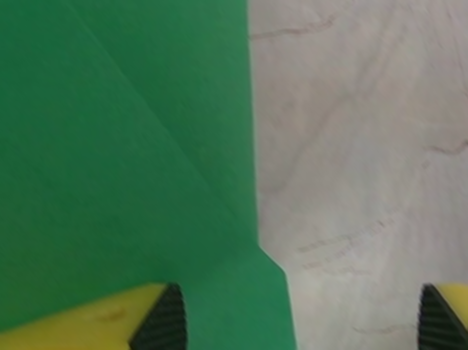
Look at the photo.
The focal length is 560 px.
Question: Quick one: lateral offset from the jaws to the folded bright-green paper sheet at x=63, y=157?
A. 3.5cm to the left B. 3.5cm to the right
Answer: A

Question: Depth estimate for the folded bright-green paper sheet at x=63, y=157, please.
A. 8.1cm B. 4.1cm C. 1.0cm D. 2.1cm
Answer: A

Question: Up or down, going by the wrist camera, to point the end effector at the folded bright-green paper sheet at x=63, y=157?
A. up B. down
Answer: A

